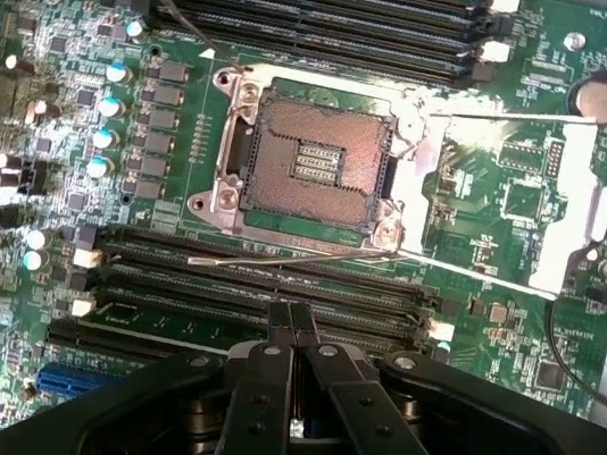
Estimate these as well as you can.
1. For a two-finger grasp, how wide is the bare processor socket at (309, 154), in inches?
2 inches
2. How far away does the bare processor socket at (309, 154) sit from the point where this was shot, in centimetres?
19 centimetres
